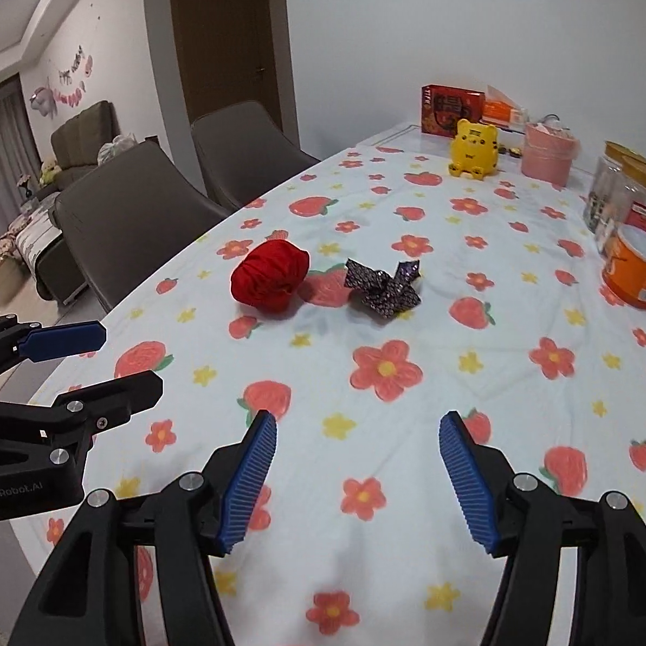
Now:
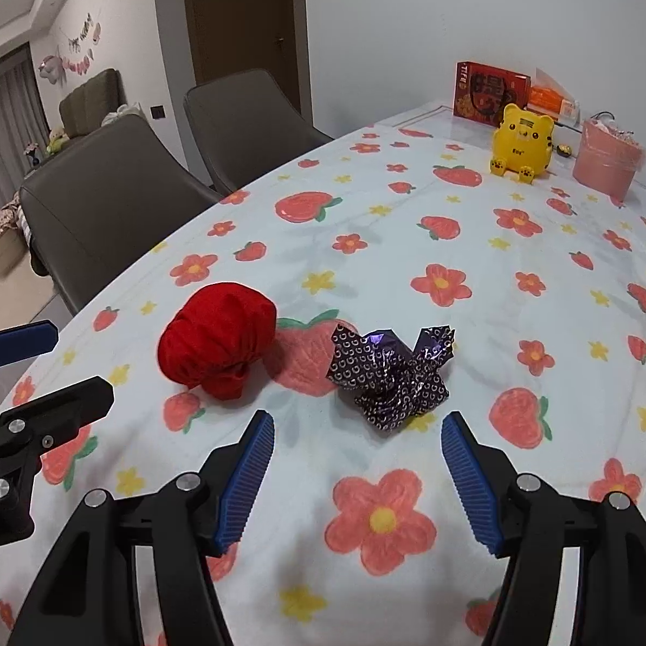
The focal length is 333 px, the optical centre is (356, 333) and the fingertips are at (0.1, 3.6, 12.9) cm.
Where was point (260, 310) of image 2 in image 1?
[300, 253]
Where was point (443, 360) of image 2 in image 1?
[414, 276]
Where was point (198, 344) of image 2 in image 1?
[265, 269]
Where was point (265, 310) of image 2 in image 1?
[303, 253]
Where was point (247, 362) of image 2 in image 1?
[292, 287]
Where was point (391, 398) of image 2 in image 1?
[384, 294]
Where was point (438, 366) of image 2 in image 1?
[411, 280]
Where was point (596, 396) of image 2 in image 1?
[528, 302]
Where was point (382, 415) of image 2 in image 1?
[379, 304]
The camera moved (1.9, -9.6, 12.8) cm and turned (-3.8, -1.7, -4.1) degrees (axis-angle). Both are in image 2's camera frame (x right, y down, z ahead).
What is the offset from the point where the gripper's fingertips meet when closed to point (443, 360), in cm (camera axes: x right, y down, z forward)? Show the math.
In image 1: (414, 276)
Lens distortion: small
With the camera's turn undone = (414, 276) rotated by (3.8, 1.7, 4.1) degrees = (430, 257)
Shift in y = 257 - 360 = -103 px
Pixels from centre = 257 - 333 = -76 px
Depth = (focal length * move down - pixels from centre * move ahead) / shift = (333 * (-9.6) - (-76) * 12.8) / (-103) = (-3196.8 - (-972.8)) / (-103) = -2224 / (-103) = 21.6 cm
Right of the camera = (x - centre x) * depth / focal length = (443 - 356) * 21.6 / 333 = 5.6 cm
Down from the camera = (y - centre y) * depth / focal length = (360 - 333) * 21.6 / 333 = 1.8 cm
From the fingertips = (right, down, depth) - fingertips = (5.6, 1.8, 21.6) - (0.1, 3.6, 12.9) = (5.5, -1.8, 8.7) cm
Between the fingers? no
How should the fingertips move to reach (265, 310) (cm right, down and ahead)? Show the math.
In image 1: (303, 253)
Lens distortion: small
With the camera's turn undone = (303, 253) rotated by (3.8, 1.7, 4.1) degrees = (319, 226)
Shift in y = 226 - 310 = -84 px
Pixels from centre = 226 - 333 = -107 px
Depth = (focal length * move down - pixels from centre * move ahead) / shift = (333 * (-9.6) - (-107) * 12.8) / (-84) = (-3196.8 - (-1369.6)) / (-84) = -1827.2 / (-84) = 21.8 cm
Right of the camera: about -6.2 cm
Down from the camera: about -1.6 cm
From the fingertips = (right, down, depth) - fingertips = (-6.2, -1.6, 21.8) - (0.1, 3.6, 12.9) = (-6.3, -5.2, 8.9) cm
Between the fingers? no
